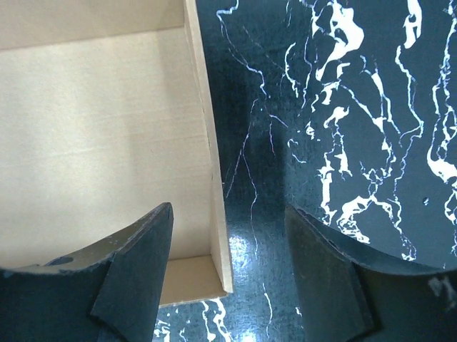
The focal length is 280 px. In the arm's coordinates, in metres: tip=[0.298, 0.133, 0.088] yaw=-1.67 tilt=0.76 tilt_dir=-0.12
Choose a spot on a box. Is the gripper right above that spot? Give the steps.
Box: at (108, 132)
Spot straight below the gripper: (227, 204)
Gap right in the picture: about -0.090 m
Gap up in the picture: about 0.044 m
Picture right, in the arm's axes = (cos(yaw), sin(yaw)) = (cos(-1.67), sin(-1.67)) = (-0.099, -0.995)
Picture up, in the arm's axes = (-sin(yaw), cos(yaw)) = (0.995, -0.099)
Move = gap right * picture right + gap up * picture up = -0.090 * (-0.099, -0.995) + 0.044 * (0.995, -0.099) = (0.053, 0.085) m
New position = tip + move = (0.298, 0.133) + (0.053, 0.085) = (0.351, 0.218) m
Distance to move = sqrt(0.053^2 + 0.085^2) = 0.100 m
Lined up (within 0.02 m)? 0.100 >= 0.02, so no
